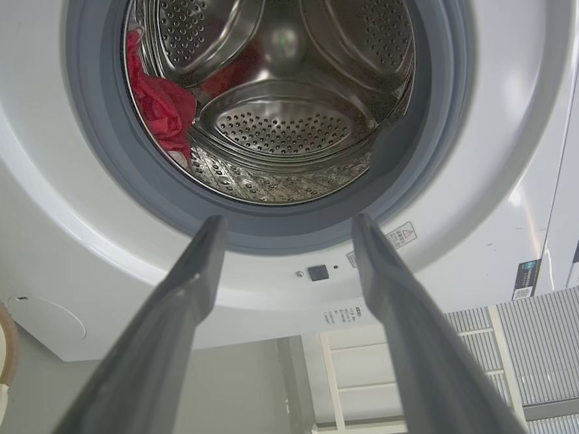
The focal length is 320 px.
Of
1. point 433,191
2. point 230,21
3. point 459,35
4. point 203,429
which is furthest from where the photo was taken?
point 203,429

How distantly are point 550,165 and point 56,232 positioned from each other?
1.634 feet

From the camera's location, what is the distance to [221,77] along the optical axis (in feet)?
2.29

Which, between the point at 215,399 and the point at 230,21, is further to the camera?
the point at 215,399

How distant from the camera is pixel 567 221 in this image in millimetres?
308

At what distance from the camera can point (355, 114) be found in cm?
69.6

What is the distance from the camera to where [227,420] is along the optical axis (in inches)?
39.83

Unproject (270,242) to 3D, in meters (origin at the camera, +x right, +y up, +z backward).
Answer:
(-0.021, -0.029, -0.364)

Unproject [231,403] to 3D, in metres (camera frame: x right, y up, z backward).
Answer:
(-0.189, -0.609, -1.057)

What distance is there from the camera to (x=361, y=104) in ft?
2.25

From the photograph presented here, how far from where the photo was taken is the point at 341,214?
0.36 metres

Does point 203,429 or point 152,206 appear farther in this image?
point 203,429

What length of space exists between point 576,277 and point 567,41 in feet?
0.90

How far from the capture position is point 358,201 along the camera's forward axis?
0.35 metres

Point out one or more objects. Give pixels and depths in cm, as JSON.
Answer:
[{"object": "drum", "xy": [283, 127], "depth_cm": 73.3}]

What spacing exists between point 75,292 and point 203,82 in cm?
49.8

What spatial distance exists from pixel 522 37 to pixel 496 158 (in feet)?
0.34

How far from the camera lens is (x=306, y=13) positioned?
0.60 metres
